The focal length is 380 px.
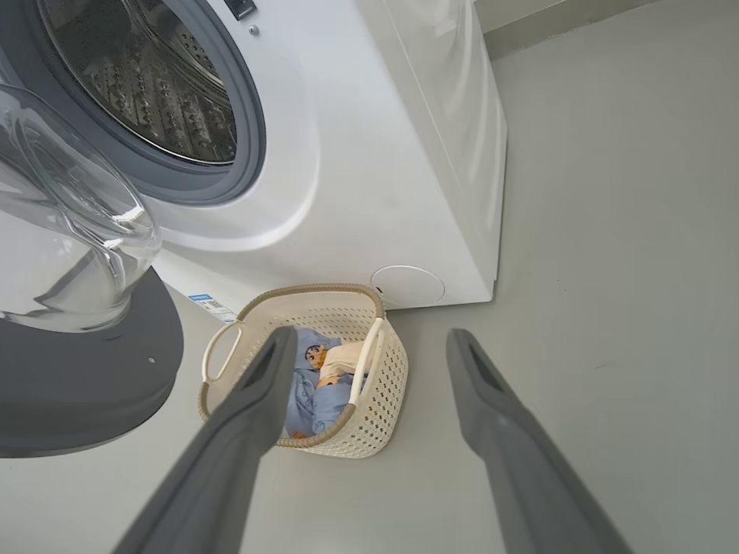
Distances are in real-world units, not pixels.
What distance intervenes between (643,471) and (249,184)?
496mm

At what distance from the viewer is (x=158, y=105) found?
20.82 inches

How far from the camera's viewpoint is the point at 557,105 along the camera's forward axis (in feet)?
2.403

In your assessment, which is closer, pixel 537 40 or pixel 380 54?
pixel 380 54

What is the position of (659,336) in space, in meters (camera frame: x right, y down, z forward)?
(0.305, 0.063, 0.404)

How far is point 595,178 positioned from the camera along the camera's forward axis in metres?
0.578

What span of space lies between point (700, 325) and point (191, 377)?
2.628 ft

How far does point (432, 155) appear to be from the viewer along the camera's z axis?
361 millimetres

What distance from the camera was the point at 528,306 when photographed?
50.0 centimetres

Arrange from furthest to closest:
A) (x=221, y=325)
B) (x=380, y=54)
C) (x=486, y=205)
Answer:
(x=221, y=325) → (x=486, y=205) → (x=380, y=54)

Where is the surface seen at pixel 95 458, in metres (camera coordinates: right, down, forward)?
(-0.545, 0.364, 0.736)

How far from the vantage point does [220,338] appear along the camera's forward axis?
561mm

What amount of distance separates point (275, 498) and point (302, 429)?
11.5 centimetres

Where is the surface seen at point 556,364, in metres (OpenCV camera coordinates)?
(0.212, 0.099, 0.437)

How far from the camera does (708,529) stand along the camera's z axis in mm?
295

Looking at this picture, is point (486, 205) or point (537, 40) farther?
point (537, 40)

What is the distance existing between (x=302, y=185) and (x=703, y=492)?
1.521ft

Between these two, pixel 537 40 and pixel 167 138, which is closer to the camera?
pixel 167 138

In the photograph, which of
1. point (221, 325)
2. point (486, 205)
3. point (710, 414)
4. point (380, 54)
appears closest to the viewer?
point (380, 54)

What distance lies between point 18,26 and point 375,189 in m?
0.424

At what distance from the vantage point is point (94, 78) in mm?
475

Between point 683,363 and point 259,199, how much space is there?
0.491 meters

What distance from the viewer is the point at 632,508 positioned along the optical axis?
0.328 m
